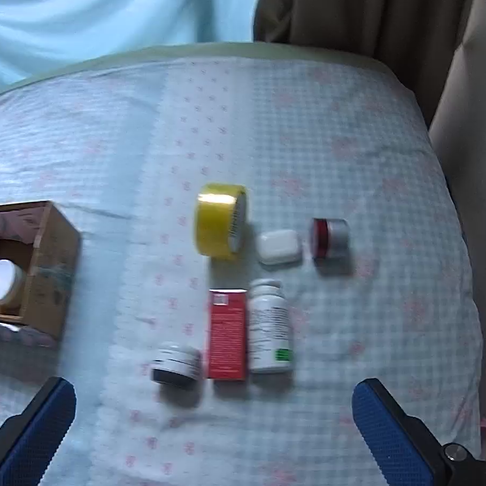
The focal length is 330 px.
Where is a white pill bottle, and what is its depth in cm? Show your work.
Position in the image: (269, 338)
Opposite edges: (267, 278), (271, 373)
Size in pixels = sqrt((271 - 267)**2 + (373 - 278)**2) = 95 px
Real size ~ 10.8 cm
Depth = focal length * real size / size in pixels = 330 * 10.8 / 95 = 37.5 cm
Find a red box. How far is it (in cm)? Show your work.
Position in the image: (227, 305)
Opposite edges: (226, 379), (227, 289)
Size in pixels = sqrt((227 - 226)**2 + (379 - 289)**2) = 90 px
Real size ~ 10.2 cm
Depth = focal length * real size / size in pixels = 330 * 10.2 / 90 = 37.4 cm
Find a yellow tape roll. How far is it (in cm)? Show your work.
Position in the image: (221, 203)
Opposite edges: (215, 257), (224, 183)
Size in pixels = sqrt((224 - 215)**2 + (257 - 183)**2) = 75 px
Real size ~ 8.8 cm
Depth = focal length * real size / size in pixels = 330 * 8.8 / 75 = 38.7 cm
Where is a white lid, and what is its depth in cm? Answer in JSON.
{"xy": [4, 278], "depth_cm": 41.7}
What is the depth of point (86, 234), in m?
0.470
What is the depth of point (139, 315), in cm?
42.0
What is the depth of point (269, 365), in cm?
33.6
